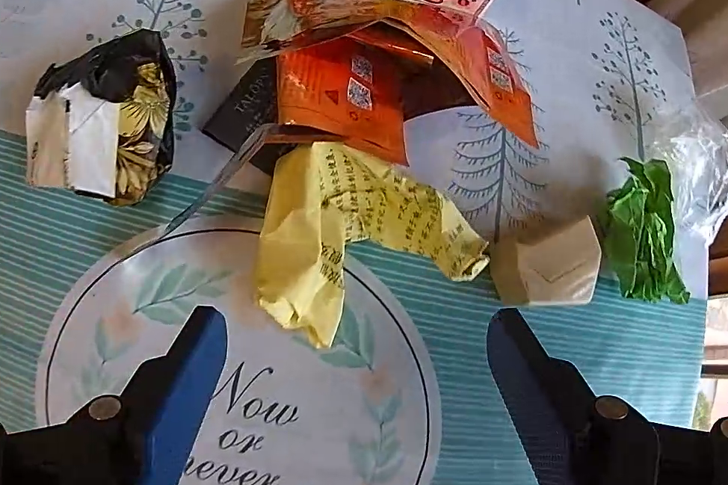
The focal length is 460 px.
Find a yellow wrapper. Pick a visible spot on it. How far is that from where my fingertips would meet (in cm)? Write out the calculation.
Where the fingertips would meet: pixel (350, 321), depth ≈ 13.1 cm
Yellow wrapper: pixel (333, 193), depth ≈ 18.7 cm
Ahead = object depth - fingertip depth = 18.7 - 13.1 = 5.6 cm
Right of the fingertips ≈ -0.7 cm
Down from the fingertips ≈ -3.8 cm
Distance = √(ahead² + right² + down²) = √(5.6² + (-0.7)² + (-3.8)²) = 6.8 cm
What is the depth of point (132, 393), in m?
0.074
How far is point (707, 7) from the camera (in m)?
0.360
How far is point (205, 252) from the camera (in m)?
0.211
